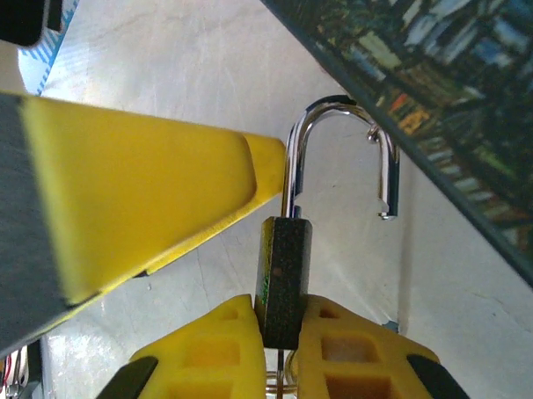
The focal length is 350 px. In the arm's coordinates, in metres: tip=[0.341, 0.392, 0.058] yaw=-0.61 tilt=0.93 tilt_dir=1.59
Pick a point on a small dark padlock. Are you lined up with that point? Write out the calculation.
Small dark padlock: pixel (282, 280)
Where the gripper would land, going straight down: (354, 307)
Gap right in the image ≈ 0.013 m, ignoring height (the point only appears left of the landing spot because of the viewpoint)
Gap up in the image ≈ 0.011 m
Image right, in the arm's axes = (cos(yaw), sin(yaw)) = (cos(-0.61), sin(-0.61)) = (0.820, -0.573)
Image up, in the arm's axes = (-sin(yaw), cos(yaw)) = (0.573, 0.820)
Move = gap right × image right + gap up × image up = 0.013 × (0.820, -0.573) + 0.011 × (0.573, 0.820) = (0.017, 0.002) m
Target = tip + move = (0.341, 0.392) + (0.017, 0.002) = (0.358, 0.394) m
Distance to move = √(0.017² + 0.002²) = 0.017 m
Lined up (within 0.02 m)? 0.017 < 0.02, so yes
